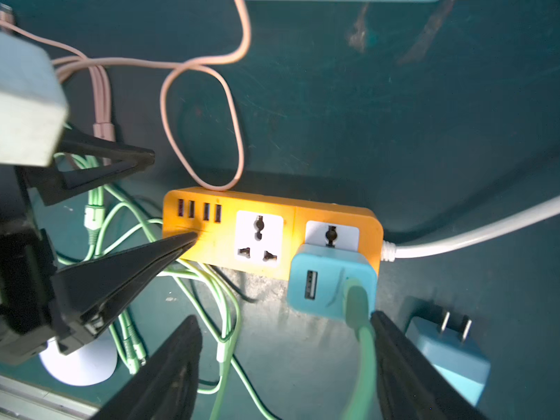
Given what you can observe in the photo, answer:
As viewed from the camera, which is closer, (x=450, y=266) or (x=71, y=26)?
(x=450, y=266)

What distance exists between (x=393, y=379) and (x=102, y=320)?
0.14 metres

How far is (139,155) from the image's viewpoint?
168 millimetres

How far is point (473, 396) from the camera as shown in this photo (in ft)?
0.49

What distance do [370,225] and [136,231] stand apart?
0.21 metres

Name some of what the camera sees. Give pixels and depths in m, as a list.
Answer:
- orange power strip (225, 236): 0.173 m

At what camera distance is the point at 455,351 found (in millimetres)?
151

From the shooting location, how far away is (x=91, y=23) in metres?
0.21

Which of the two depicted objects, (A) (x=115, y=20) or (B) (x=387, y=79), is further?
(A) (x=115, y=20)

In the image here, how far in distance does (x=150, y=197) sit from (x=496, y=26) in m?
0.29

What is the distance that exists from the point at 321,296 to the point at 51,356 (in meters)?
0.27

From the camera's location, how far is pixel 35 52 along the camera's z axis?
7.3 centimetres

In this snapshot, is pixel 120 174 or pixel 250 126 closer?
pixel 120 174

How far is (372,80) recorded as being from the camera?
0.17 m

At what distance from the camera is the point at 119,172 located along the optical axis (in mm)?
164

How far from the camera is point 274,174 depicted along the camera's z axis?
0.19 m

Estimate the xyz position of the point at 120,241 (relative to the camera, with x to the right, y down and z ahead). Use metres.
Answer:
(-0.156, 0.028, 0.232)

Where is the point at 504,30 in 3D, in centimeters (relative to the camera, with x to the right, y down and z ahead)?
(14.5, -10.8, 14.6)
